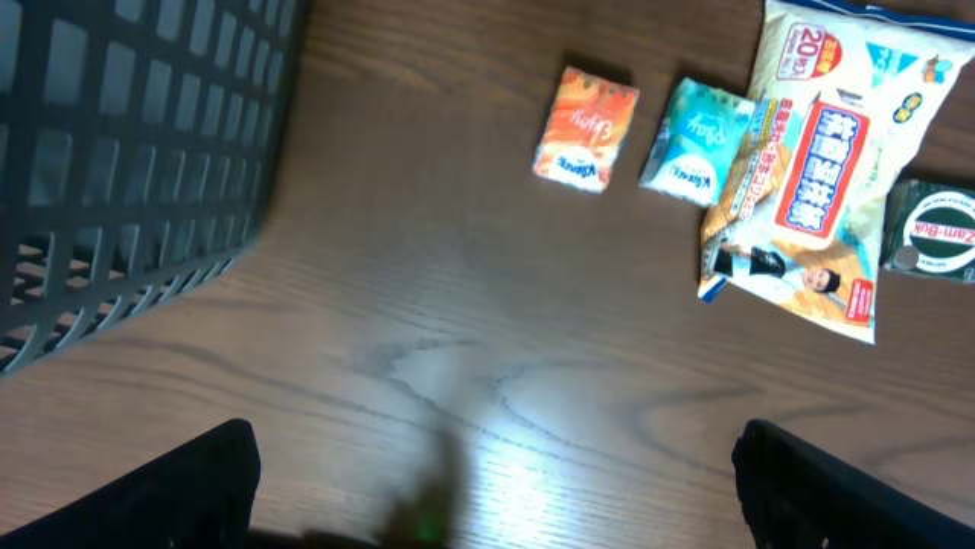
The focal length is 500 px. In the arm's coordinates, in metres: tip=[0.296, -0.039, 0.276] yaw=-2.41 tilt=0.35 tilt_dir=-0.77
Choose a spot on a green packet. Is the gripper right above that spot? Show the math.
Green packet: pixel (930, 234)
Going straight down, the gripper lands at: (499, 280)
Gap right in the image: about 0.296 m
Gap up in the image: about 0.039 m
Image right, in the arm's axes = (cos(yaw), sin(yaw)) = (cos(-2.41), sin(-2.41)) = (-0.744, -0.668)
Image up, in the arm's axes = (-sin(yaw), cos(yaw)) = (0.668, -0.744)
Move = gap right * image right + gap up * image up = 0.296 * (-0.744, -0.668) + 0.039 * (0.668, -0.744) = (-0.194, -0.227) m
New position = tip + move = (0.296, -0.039) + (-0.194, -0.227) = (0.102, -0.266) m
Distance to move = sqrt((-0.194)^2 + (-0.227)^2) = 0.299 m
Lined up (within 0.02 m)? 0.299 >= 0.02, so no
